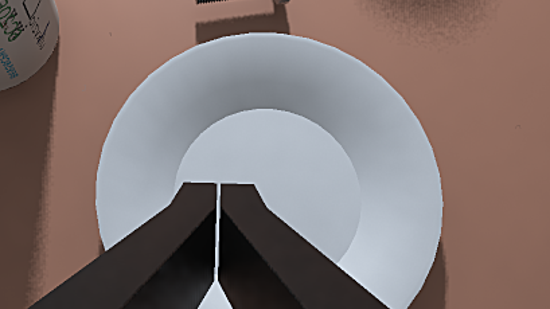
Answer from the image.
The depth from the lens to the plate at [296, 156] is 33.4 cm.
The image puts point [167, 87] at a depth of 32.5 cm.
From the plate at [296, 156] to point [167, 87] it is 7.3 cm.
